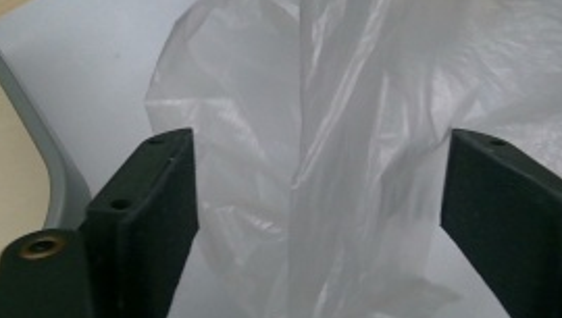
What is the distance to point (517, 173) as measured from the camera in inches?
3.18

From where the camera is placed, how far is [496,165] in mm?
86

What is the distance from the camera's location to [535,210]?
0.076 m

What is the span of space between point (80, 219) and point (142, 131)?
0.130 metres

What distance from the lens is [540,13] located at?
0.800 ft

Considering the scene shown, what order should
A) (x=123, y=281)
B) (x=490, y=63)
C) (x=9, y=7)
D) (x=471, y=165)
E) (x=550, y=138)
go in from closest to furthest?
(x=123, y=281)
(x=471, y=165)
(x=550, y=138)
(x=490, y=63)
(x=9, y=7)

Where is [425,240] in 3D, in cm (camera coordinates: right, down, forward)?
(6.0, 3.3, 18.5)

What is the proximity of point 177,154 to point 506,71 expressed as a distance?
0.631ft

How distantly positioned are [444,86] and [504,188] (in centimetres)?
15.0

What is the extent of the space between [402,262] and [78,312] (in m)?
0.147

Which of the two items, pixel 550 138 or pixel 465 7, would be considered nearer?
pixel 550 138

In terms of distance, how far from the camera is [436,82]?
224 millimetres

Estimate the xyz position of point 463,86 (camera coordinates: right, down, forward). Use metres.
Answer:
(0.090, -0.036, 0.221)

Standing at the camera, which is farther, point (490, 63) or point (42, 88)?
point (42, 88)

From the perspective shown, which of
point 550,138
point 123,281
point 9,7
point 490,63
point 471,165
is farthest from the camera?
point 9,7

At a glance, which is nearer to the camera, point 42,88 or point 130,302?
point 130,302

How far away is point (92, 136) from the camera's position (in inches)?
9.79

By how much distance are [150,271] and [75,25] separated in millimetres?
282

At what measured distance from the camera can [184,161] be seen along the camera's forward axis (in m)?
0.096

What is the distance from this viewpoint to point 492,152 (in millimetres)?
88

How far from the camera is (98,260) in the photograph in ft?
0.240

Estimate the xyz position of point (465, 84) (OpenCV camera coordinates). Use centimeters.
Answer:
(9.2, -3.7, 22.3)

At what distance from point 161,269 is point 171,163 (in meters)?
0.021
